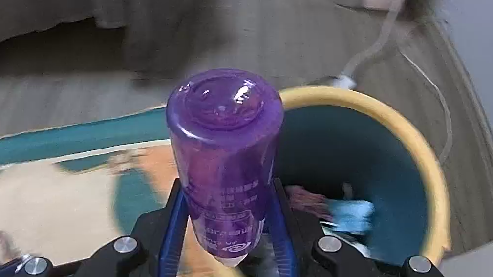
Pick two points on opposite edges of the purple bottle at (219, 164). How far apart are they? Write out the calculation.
Real span ~ 3.0 cm
Edge pixels: (174, 157), (272, 174)
Span in pixels = sqrt((272 - 174)**2 + (174 - 157)**2) = 99 px
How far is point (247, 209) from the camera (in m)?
0.098
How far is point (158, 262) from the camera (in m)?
0.074
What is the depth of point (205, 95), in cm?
8.8
